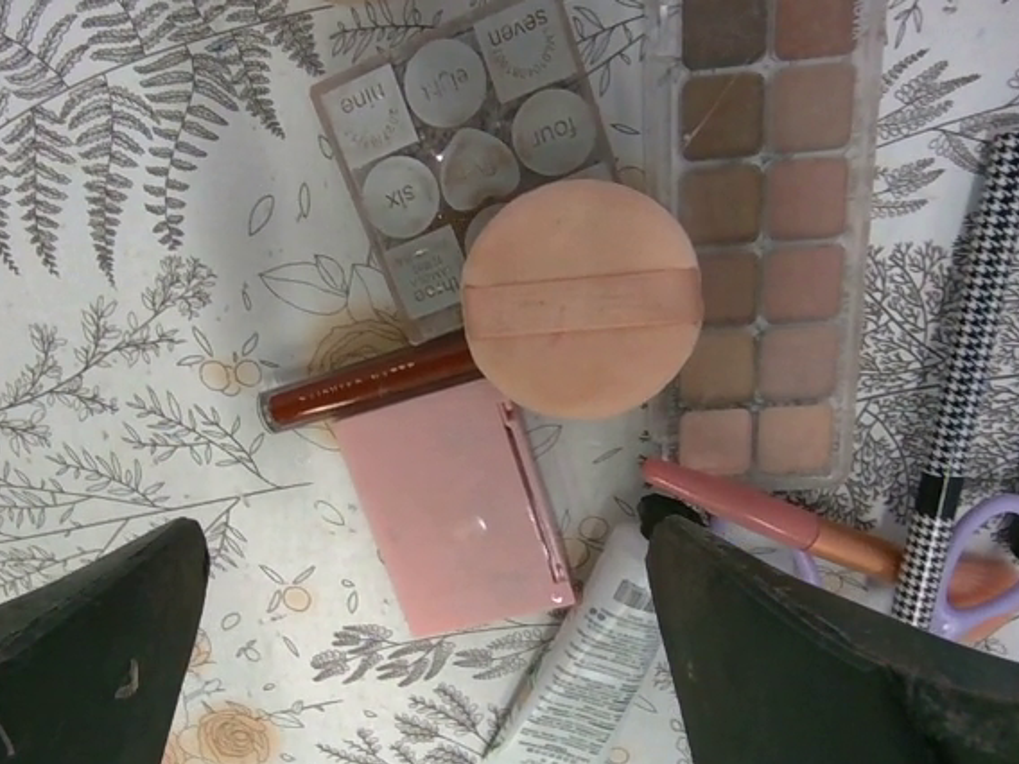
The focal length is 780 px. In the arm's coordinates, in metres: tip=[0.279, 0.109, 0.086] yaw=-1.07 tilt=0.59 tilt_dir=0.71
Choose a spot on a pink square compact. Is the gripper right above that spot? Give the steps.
Pink square compact: at (452, 513)
Where the gripper would land: (464, 430)
Error right in the picture ≈ -0.003 m
Error up in the picture ≈ -0.026 m
Picture right, in the arm's axes = (cos(yaw), sin(yaw)) = (cos(-1.07), sin(-1.07)) = (0.480, -0.877)
Picture up, in the arm's axes = (-sin(yaw), cos(yaw)) = (0.877, 0.480)
Move = error right × picture right + error up × picture up = -0.003 × (0.480, -0.877) + (-0.026) × (0.877, 0.480) = (-0.024, -0.010) m
Goal = tip + move = (0.279, 0.109) + (-0.024, -0.010) = (0.255, 0.099) m
Distance to move = √((-0.024)² + (-0.010)²) = 0.026 m
Lined up (within 0.02 m)? 0.026 ≥ 0.02, so no
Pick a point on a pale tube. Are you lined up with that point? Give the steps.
Pale tube: at (587, 673)
Where the gripper would land: (464, 430)
Error right in the picture ≈ 0.038 m
Error up in the picture ≈ -0.073 m
Picture right, in the arm's axes = (cos(yaw), sin(yaw)) = (cos(-1.07), sin(-1.07)) = (0.480, -0.877)
Picture up, in the arm's axes = (-sin(yaw), cos(yaw)) = (0.877, 0.480)
Move = error right × picture right + error up × picture up = 0.038 × (0.480, -0.877) + (-0.073) × (0.877, 0.480) = (-0.046, -0.068) m
Goal = tip + move = (0.279, 0.109) + (-0.046, -0.068) = (0.233, 0.041) m
Distance to move = √((-0.046)² + (-0.068)²) = 0.082 m
Lined up (within 0.02 m)? 0.082 ≥ 0.02, so no
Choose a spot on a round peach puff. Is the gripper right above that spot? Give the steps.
Round peach puff: at (582, 300)
Where the gripper would land: (464, 430)
Error right in the picture ≈ 0.030 m
Error up in the picture ≈ 0.038 m
Picture right, in the arm's axes = (cos(yaw), sin(yaw)) = (cos(-1.07), sin(-1.07)) = (0.480, -0.877)
Picture up, in the arm's axes = (-sin(yaw), cos(yaw)) = (0.877, 0.480)
Move = error right × picture right + error up × picture up = 0.030 × (0.480, -0.877) + 0.038 × (0.877, 0.480) = (0.048, -0.008) m
Goal = tip + move = (0.279, 0.109) + (0.048, -0.008) = (0.327, 0.101) m
Distance to move = √(0.048² + (-0.008)²) = 0.049 m
Lined up (within 0.02 m)? 0.049 ≥ 0.02, so no
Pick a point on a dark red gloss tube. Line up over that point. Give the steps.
Dark red gloss tube: at (372, 381)
Where the gripper would land: (464, 430)
Error right in the picture ≈ -0.025 m
Error up in the picture ≈ 0.014 m
Picture right, in the arm's axes = (cos(yaw), sin(yaw)) = (cos(-1.07), sin(-1.07)) = (0.480, -0.877)
Picture up, in the arm's axes = (-sin(yaw), cos(yaw)) = (0.877, 0.480)
Move = error right × picture right + error up × picture up = -0.025 × (0.480, -0.877) + 0.014 × (0.877, 0.480) = (0.000, 0.029) m
Goal = tip + move = (0.279, 0.109) + (0.000, 0.029) = (0.279, 0.138) m
Distance to move = √(0.000² + 0.029²) = 0.029 m
Lined up to begin with (within 0.02 m)? 0.029 ≥ 0.02, so no
